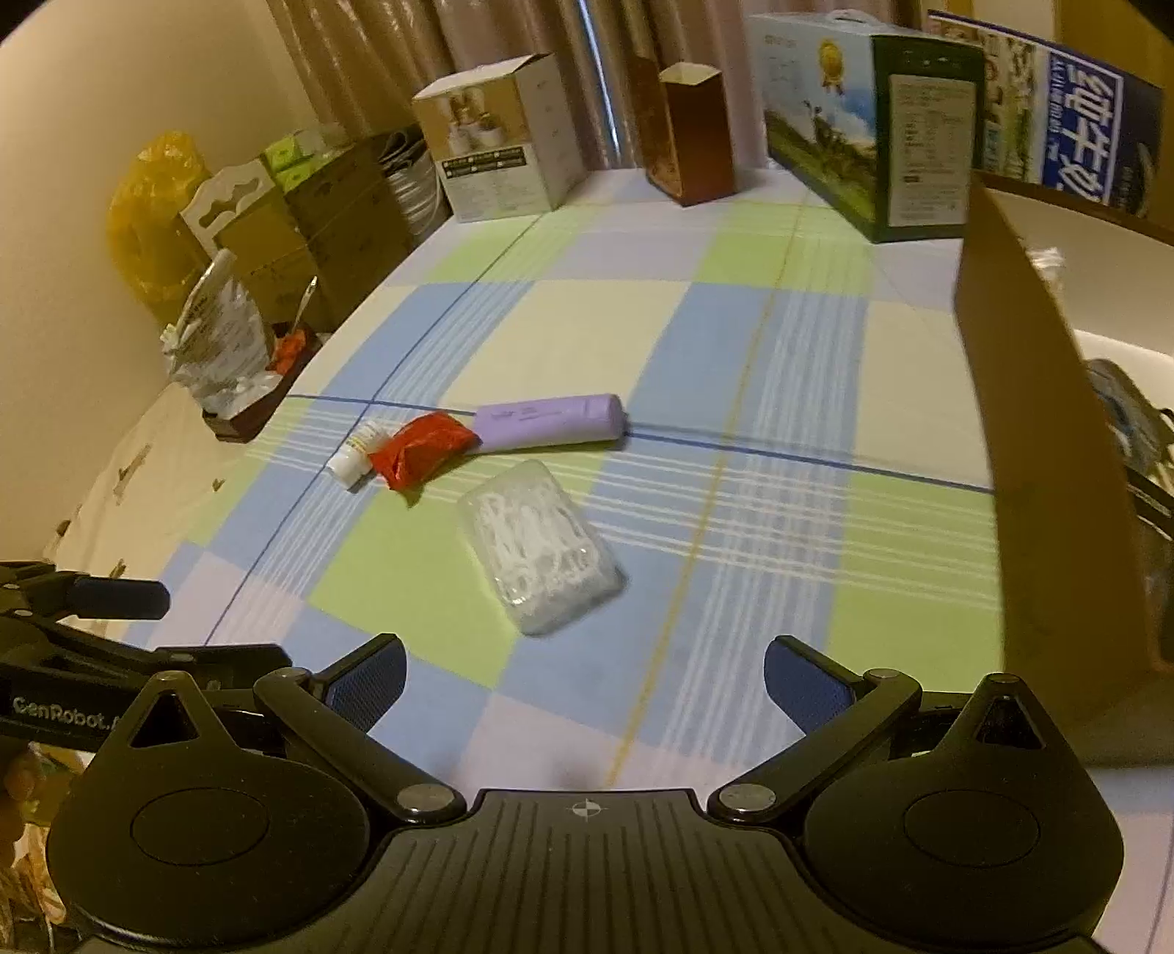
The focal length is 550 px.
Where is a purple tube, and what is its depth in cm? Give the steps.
Pixel: (548, 422)
Opposite edges: (544, 399), (548, 445)
Apparent span = sqrt((548 - 544)**2 + (445 - 399)**2) = 46 px
Physical span ~ 3.0 cm
Distance = focal length * physical span / apparent span = 550 * 3.0 / 46 = 35.9 cm
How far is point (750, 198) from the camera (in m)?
0.500
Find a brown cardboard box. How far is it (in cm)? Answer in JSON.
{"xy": [687, 153], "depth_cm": 46.2}
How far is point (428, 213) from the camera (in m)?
1.327
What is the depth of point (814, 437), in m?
0.302
